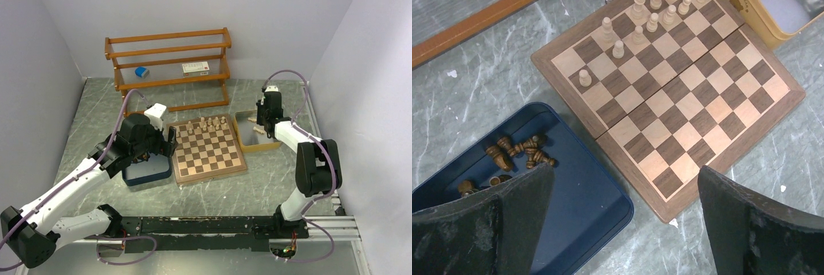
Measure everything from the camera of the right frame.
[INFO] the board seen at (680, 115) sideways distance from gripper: 67 mm to the right
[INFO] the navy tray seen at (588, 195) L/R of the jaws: left
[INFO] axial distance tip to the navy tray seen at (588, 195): 71 mm
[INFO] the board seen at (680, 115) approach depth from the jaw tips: 161 mm
